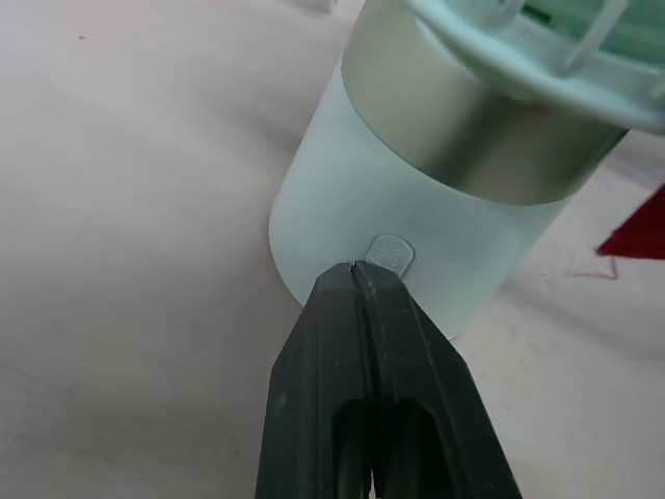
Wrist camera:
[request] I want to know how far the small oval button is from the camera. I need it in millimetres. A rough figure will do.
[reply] 103 millimetres.
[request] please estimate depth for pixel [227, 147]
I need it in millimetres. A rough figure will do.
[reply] 164 millimetres.
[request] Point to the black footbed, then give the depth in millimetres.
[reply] I can't find the black footbed in this picture.
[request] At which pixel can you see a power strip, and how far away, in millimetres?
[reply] I don't see any power strip in this image.
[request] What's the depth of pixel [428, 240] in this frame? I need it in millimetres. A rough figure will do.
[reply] 99 millimetres.
